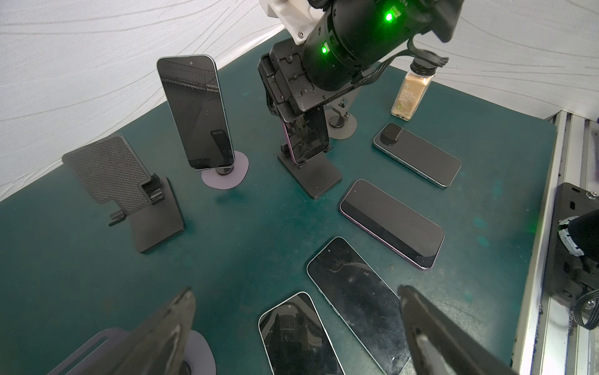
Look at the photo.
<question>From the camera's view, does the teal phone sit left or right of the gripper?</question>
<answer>left</answer>
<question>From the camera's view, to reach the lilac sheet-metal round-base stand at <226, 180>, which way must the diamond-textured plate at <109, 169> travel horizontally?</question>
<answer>right</answer>
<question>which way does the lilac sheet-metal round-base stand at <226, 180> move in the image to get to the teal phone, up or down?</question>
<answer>up</answer>
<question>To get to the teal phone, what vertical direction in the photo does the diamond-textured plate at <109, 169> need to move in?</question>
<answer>up</answer>
